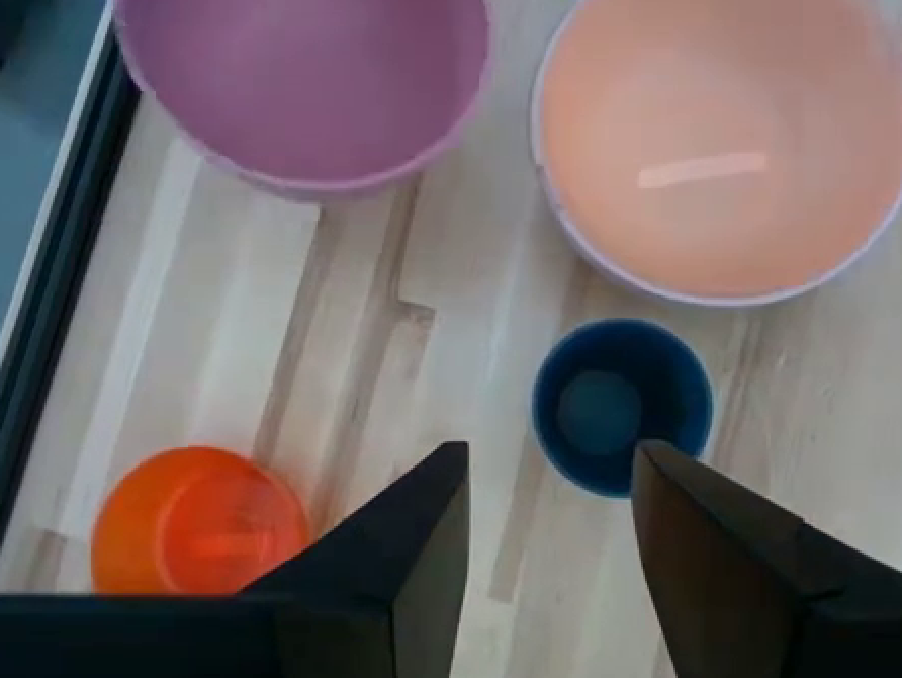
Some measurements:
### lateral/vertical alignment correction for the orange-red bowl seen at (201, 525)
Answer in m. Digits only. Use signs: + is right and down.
-0.185, 0.174

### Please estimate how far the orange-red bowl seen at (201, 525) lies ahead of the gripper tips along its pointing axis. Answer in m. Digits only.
0.245

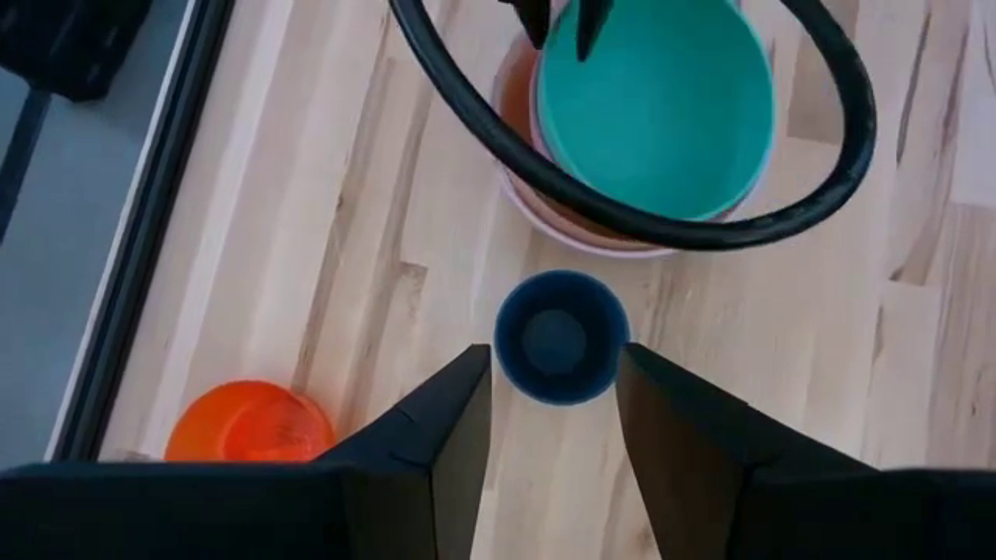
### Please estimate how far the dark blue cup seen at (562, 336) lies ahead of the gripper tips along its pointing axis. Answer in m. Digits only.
0.246

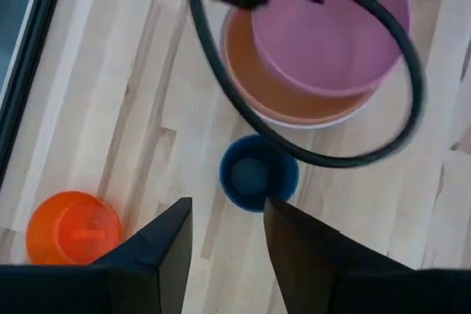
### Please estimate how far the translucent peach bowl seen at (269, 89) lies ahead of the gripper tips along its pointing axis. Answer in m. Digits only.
0.223

